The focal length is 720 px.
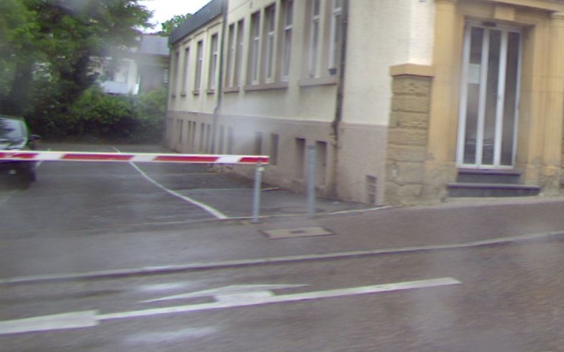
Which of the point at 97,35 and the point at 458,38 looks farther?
the point at 97,35

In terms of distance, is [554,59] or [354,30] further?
[354,30]

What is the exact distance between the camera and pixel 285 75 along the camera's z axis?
16.3 metres

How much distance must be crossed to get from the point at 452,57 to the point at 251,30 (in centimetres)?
1113

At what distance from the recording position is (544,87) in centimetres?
1066

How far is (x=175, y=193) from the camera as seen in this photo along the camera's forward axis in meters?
9.31

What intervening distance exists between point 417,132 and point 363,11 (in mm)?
2593

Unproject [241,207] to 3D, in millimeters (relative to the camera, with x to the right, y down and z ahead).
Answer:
(-496, 397, 9859)

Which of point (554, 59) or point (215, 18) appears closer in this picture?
point (554, 59)

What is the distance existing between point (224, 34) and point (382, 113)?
13968mm

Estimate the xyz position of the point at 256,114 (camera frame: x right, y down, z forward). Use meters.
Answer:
(-0.59, -1.49, 18.46)

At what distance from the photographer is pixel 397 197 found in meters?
10.3

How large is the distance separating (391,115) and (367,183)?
140 centimetres

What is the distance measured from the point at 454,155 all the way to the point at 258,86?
8.72 meters

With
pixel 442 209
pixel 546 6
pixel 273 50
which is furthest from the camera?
pixel 273 50

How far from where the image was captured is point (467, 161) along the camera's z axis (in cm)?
1098

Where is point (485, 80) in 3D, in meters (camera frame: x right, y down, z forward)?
(3.68, -1.65, 12.68)

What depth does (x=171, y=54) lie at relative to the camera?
37416mm

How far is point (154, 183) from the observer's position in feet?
30.5

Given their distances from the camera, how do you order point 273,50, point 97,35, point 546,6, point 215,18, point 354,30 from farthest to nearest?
point 97,35 > point 215,18 > point 273,50 > point 354,30 > point 546,6

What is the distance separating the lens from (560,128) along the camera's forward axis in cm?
1076

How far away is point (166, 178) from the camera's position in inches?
368

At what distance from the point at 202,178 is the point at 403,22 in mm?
3497
